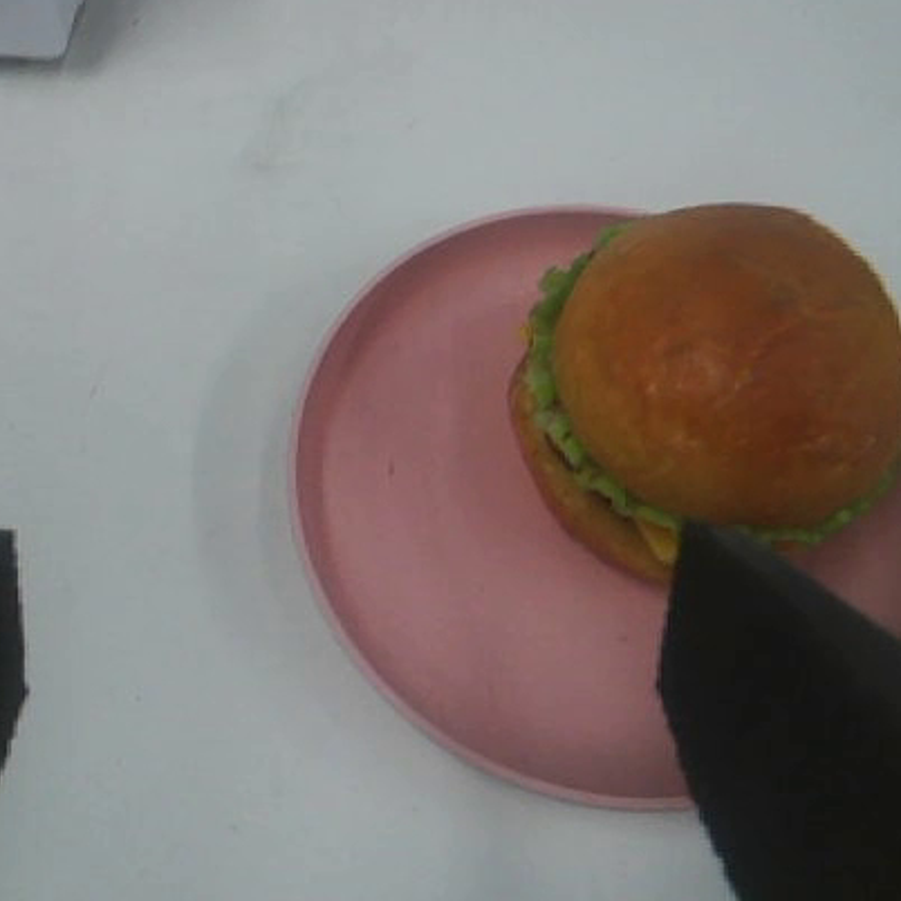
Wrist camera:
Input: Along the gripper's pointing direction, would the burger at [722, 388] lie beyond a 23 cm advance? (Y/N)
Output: N
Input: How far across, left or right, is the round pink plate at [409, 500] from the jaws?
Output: Right: 2.9 cm
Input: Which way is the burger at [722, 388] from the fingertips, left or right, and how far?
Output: Right: 10.7 cm
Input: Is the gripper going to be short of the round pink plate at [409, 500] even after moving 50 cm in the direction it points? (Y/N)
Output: N
